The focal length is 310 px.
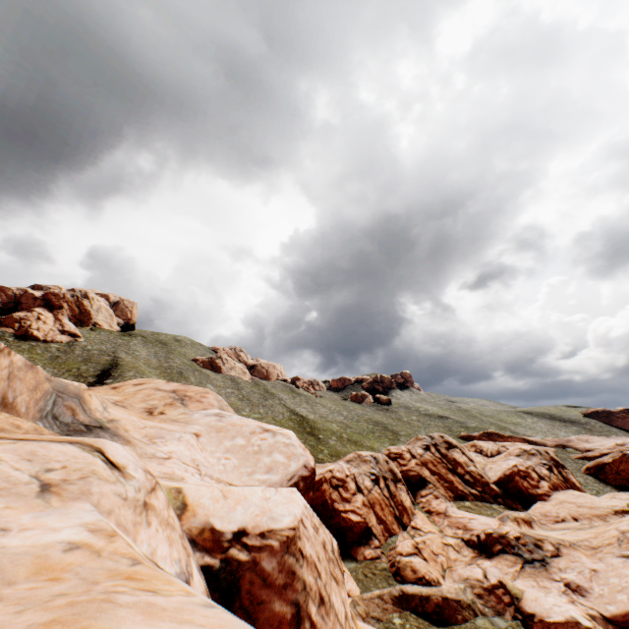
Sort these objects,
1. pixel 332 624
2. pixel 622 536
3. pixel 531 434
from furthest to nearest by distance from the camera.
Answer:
pixel 531 434 > pixel 622 536 > pixel 332 624

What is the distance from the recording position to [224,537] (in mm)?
9344

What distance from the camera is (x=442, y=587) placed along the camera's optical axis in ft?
88.7

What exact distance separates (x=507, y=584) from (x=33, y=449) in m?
35.7

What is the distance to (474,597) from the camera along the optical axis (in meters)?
25.7

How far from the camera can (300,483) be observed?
16703mm

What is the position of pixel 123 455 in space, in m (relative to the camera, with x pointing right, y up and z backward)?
(-5.14, -3.79, -8.46)

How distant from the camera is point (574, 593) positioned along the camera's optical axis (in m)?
25.3

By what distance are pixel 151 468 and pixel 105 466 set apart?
20.0ft

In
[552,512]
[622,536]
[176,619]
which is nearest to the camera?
[176,619]

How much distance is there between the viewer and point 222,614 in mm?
3082

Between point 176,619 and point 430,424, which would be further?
point 430,424

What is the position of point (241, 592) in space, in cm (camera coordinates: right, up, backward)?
(-200, -758, -859)

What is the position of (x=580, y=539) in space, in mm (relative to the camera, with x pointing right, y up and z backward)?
(26165, -22102, -30953)

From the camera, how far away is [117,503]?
21.1ft

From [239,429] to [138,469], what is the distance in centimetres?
1141

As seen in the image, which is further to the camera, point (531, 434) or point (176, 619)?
point (531, 434)

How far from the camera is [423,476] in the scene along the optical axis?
4481 centimetres

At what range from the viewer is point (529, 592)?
2580 cm

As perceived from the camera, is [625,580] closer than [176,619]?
No

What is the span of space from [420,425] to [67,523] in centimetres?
8340

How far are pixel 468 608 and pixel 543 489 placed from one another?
28067 millimetres

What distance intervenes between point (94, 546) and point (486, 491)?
2085 inches
